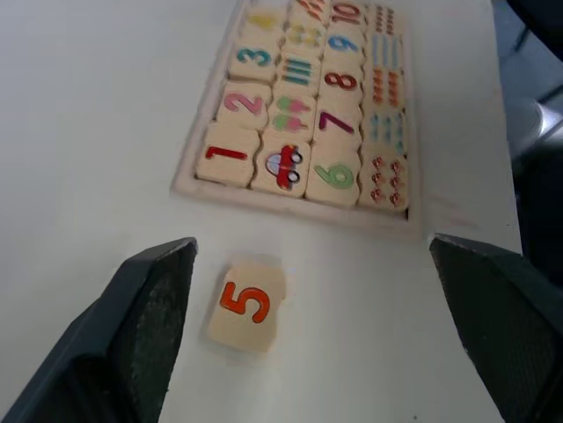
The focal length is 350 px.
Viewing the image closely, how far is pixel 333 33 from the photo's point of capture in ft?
0.79

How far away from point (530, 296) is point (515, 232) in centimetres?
15.6

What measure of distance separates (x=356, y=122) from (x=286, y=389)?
0.15 m

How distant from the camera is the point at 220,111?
19.3 centimetres

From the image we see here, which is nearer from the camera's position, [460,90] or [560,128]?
[460,90]

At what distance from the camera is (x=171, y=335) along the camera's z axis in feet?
0.26

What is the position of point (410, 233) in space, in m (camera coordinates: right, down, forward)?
(0.068, 0.012, 0.181)

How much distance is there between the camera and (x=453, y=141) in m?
0.22

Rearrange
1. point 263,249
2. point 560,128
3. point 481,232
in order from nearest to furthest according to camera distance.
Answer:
1. point 263,249
2. point 481,232
3. point 560,128

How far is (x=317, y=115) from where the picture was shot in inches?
7.96

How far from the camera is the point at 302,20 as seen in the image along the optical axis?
0.24 metres

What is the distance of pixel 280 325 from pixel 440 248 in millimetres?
80

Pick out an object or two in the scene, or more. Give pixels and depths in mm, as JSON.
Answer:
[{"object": "board", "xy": [290, 204], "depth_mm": 175}, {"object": "tile", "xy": [249, 305], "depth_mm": 150}]

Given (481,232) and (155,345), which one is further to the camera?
(481,232)

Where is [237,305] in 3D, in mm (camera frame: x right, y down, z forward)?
(-19, 40, 149)

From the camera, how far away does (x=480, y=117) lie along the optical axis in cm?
23.1

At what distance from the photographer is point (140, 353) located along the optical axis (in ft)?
0.21

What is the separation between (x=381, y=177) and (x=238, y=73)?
0.10 meters
